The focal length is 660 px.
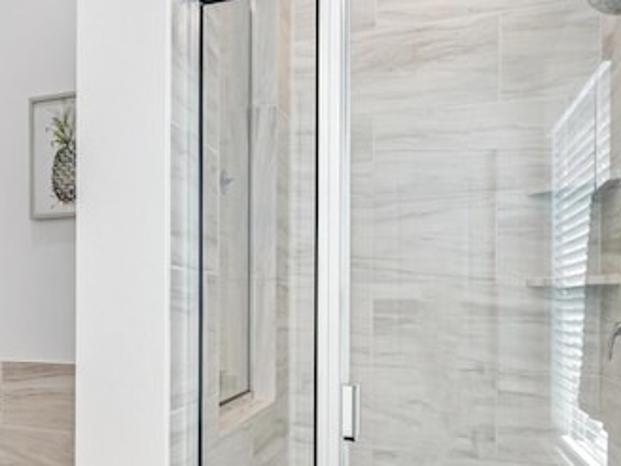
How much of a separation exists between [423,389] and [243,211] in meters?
0.53

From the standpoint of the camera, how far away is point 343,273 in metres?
1.32

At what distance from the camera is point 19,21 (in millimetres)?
2555

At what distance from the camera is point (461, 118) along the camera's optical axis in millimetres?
1380

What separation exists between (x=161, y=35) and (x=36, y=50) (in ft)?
4.99

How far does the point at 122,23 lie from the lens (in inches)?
50.8

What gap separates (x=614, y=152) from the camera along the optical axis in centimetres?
134

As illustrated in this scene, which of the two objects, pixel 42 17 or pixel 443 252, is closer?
pixel 443 252

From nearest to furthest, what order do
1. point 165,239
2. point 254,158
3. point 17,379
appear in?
point 165,239
point 254,158
point 17,379

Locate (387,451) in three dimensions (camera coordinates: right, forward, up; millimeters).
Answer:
(151, 1330, -442)

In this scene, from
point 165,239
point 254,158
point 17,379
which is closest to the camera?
point 165,239

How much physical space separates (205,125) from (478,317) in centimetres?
68

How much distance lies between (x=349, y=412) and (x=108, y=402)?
47 cm

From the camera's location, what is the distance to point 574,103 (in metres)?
1.34

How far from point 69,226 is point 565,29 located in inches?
70.2

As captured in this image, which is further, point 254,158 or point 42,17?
point 42,17

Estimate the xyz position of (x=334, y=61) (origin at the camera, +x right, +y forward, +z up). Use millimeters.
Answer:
(39, 1356, 333)

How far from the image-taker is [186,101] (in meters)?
1.37

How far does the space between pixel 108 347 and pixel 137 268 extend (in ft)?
0.55

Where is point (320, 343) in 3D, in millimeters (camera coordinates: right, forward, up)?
(17, 1310, -221)

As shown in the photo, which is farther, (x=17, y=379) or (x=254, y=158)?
(x=17, y=379)

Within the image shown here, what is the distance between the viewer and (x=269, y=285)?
1432 millimetres

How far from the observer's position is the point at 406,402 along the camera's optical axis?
1346 millimetres
